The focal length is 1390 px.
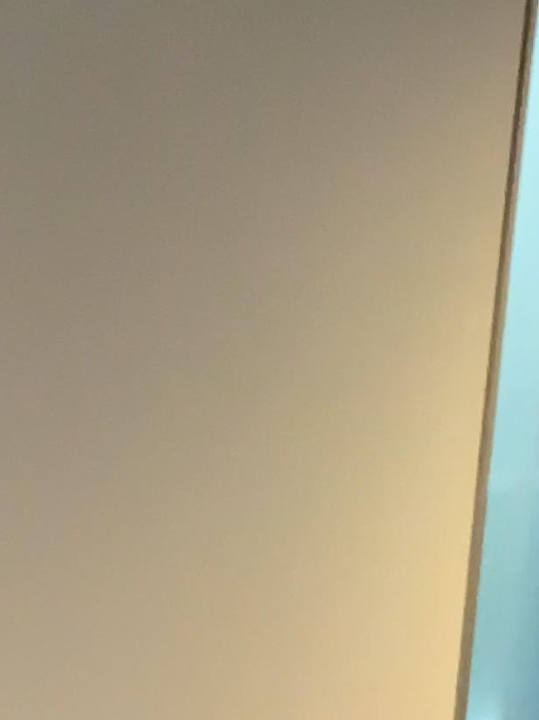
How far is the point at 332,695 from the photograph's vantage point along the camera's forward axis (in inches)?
40.0

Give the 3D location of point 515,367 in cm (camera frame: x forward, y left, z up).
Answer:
(154, -27, -1)

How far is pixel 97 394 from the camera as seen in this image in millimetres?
734

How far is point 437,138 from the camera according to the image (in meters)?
0.99

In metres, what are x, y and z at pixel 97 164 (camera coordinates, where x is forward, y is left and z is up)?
(0.70, 0.09, 0.10)

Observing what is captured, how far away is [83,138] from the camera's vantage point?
2.24ft

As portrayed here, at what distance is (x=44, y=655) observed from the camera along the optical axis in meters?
0.74

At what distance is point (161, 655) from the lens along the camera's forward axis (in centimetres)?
83

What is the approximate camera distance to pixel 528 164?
4.90 ft

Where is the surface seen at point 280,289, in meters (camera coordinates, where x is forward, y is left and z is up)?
(0.86, -0.01, 0.04)

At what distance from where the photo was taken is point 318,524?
96 cm

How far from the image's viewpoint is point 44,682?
0.75 metres
